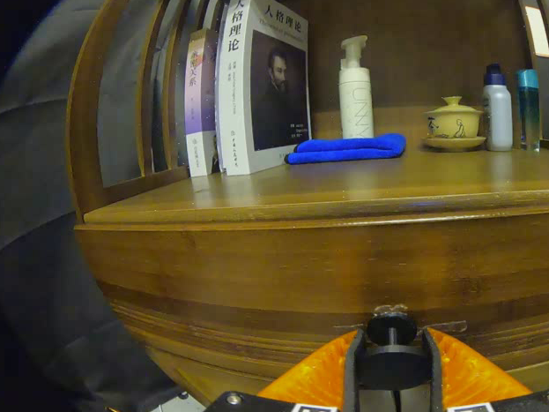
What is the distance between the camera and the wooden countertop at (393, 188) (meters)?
Roughly 0.150 meters.

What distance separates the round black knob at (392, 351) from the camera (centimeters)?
Roughly 10.3 centimeters.

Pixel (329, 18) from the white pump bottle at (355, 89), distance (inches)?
Roughly 8.7 inches.

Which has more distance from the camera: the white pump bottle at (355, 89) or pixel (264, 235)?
The white pump bottle at (355, 89).

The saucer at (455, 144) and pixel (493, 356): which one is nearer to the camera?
Pixel (493, 356).

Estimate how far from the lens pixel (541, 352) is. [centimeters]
Roughly 10.3 centimeters.

